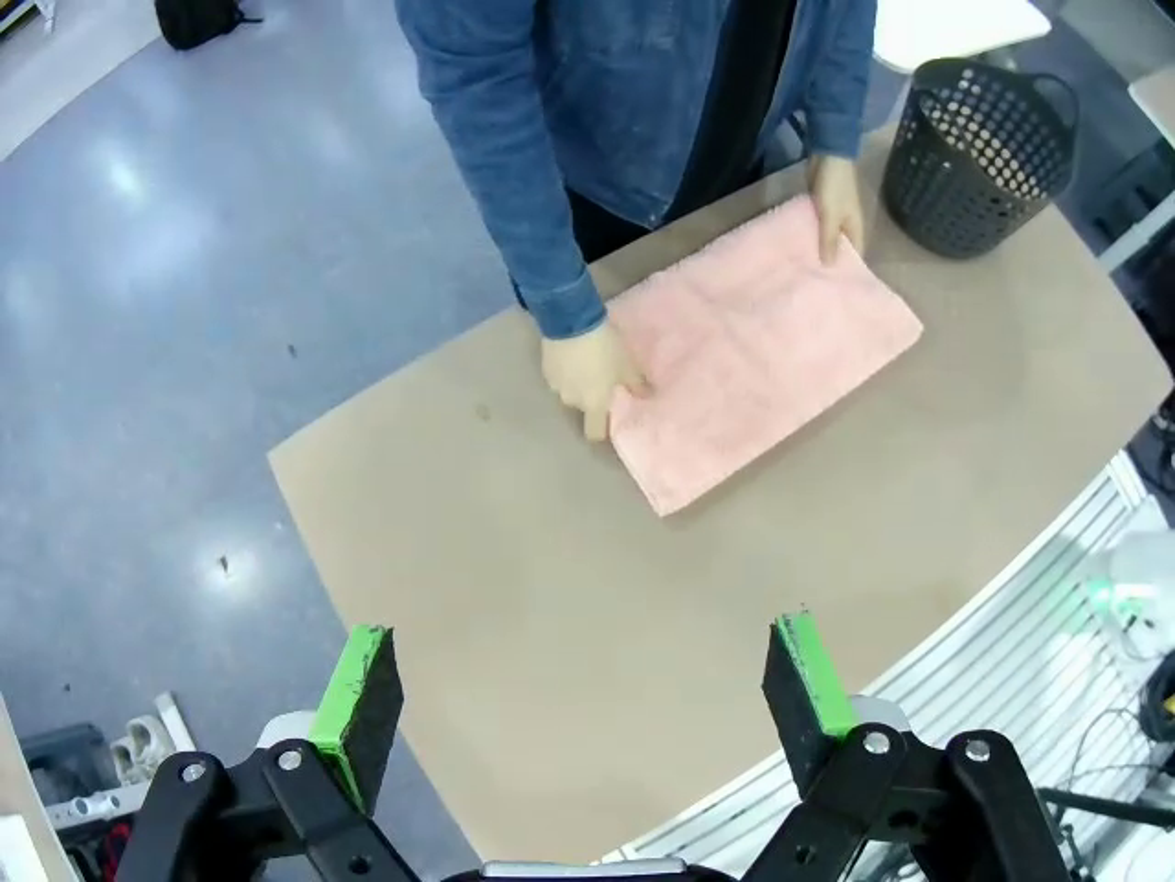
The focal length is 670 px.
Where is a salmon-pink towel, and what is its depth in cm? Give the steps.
Location: (748, 335)
Endpoints: (682, 264), (796, 428)
Span in pixels = √((796 - 682)² + (428 - 264)²) = 200 px
Physical span ≈ 23.5 cm
Depth = focal length · physical span / span in pixels = 670 · 23.5 / 200 = 78.7 cm
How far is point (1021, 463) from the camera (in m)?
0.731
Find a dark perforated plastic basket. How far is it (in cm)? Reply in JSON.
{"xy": [984, 146], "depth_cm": 78.4}
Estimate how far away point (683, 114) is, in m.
0.622
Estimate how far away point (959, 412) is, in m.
0.751
